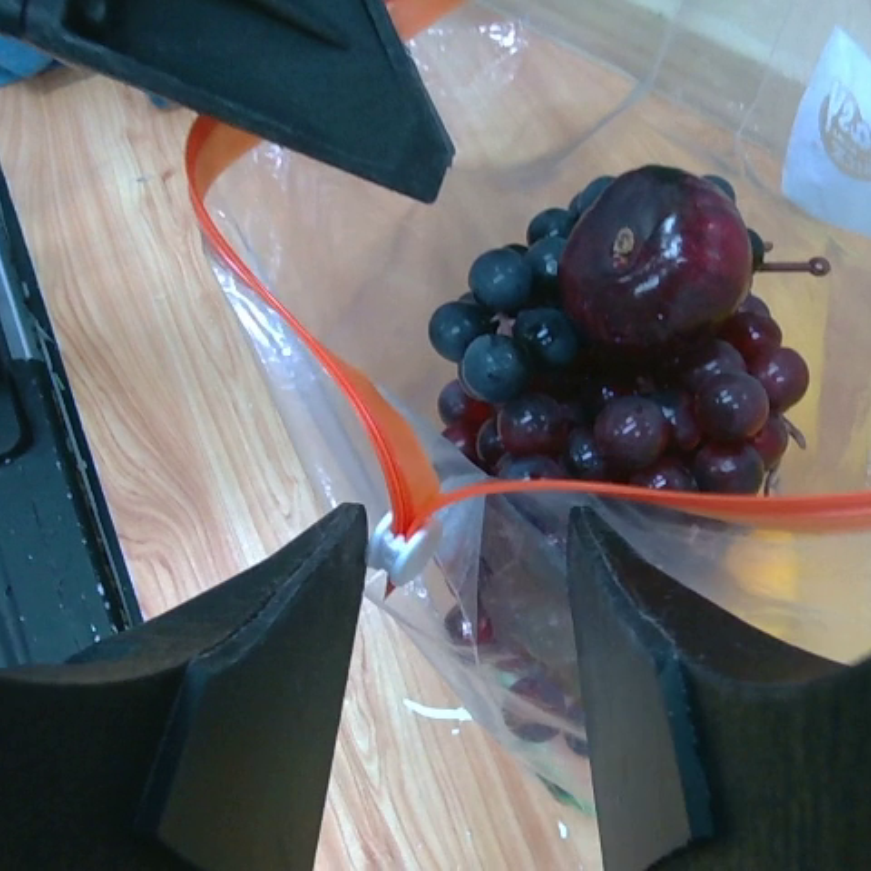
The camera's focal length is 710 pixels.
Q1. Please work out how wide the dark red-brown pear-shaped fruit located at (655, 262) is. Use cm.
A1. 4.8 centimeters.

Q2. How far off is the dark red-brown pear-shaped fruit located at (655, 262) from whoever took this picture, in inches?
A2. 6.6 inches.

